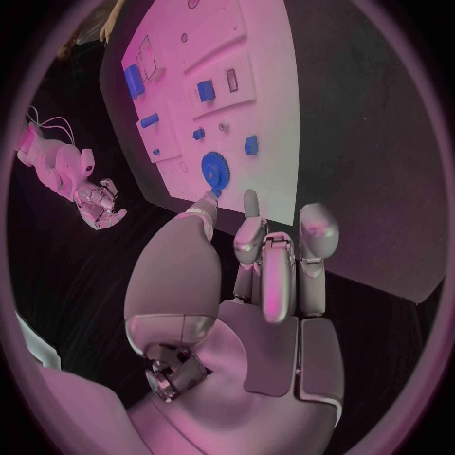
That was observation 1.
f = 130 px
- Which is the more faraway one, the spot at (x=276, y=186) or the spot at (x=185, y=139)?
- The spot at (x=185, y=139).
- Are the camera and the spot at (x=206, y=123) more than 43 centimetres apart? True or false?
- False.
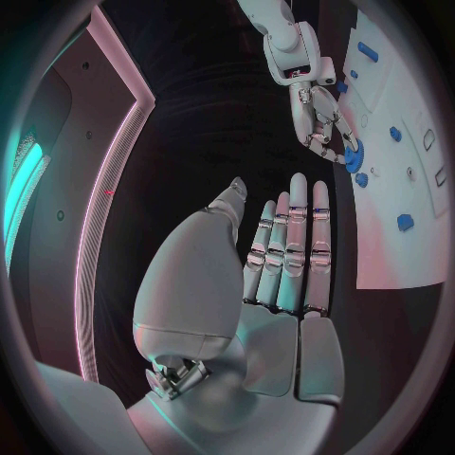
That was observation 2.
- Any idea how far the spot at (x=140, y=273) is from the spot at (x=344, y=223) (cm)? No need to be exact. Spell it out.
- Ninety centimetres.
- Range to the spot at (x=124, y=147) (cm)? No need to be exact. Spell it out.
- Eighty-eight centimetres.
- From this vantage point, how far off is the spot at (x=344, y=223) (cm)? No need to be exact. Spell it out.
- Twenty-five centimetres.
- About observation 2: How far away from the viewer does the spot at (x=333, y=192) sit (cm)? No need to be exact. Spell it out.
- Twenty-nine centimetres.
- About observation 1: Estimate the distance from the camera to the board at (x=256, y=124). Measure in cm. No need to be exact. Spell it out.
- Fifteen centimetres.
